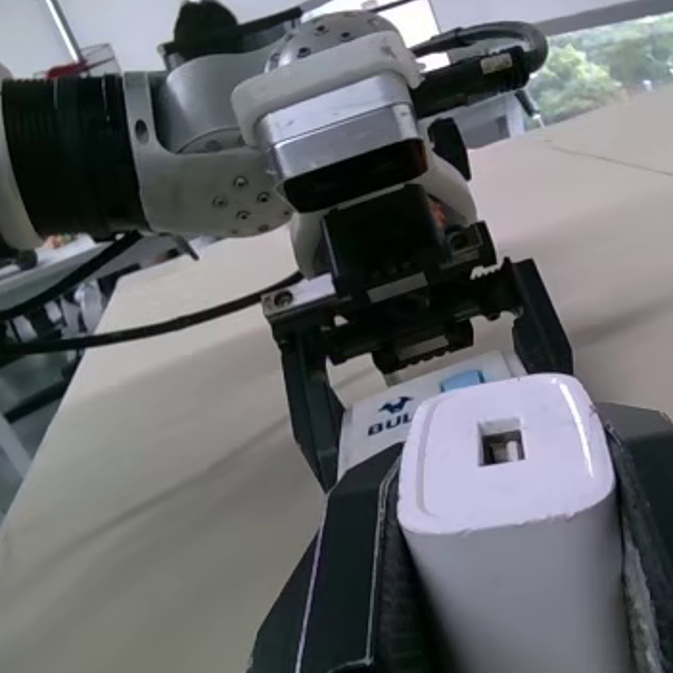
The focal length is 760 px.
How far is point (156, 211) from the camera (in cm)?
27.8
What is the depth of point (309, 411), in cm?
21.6
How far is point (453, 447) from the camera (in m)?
0.082
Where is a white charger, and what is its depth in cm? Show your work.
Location: (505, 493)
Edge pixels: (434, 607), (621, 580)
Size in the image = √((621 - 434)² + (607 - 580)²) = 189 px
True size ≈ 1.9 cm
Distance from the camera = focal length · true size / size in the image = 760 · 1.9 / 189 = 7.6 cm
